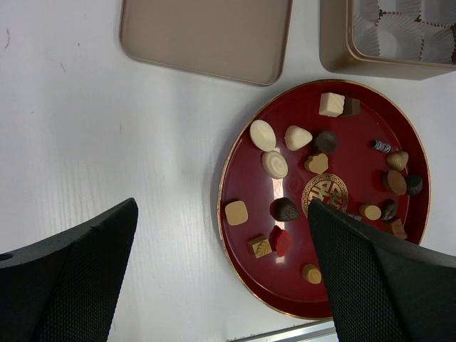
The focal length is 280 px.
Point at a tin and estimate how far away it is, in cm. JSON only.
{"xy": [333, 43], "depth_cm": 32.8}
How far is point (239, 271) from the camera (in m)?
0.33
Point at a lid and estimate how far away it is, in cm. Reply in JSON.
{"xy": [207, 35], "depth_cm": 31.7}
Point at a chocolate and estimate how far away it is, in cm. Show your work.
Position in the image: (262, 135)
Edge pixels: (257, 120), (267, 151)
Size in the image = √((267 - 257)² + (151 - 120)²) = 33 px
Real size ≈ 3.8 cm
Depth = focal length × real size / size in the image = 280 × 3.8 / 33 = 32.2 cm
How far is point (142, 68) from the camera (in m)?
0.30
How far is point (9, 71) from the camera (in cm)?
27.3
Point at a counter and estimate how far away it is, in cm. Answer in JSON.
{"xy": [107, 128], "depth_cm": 29.9}
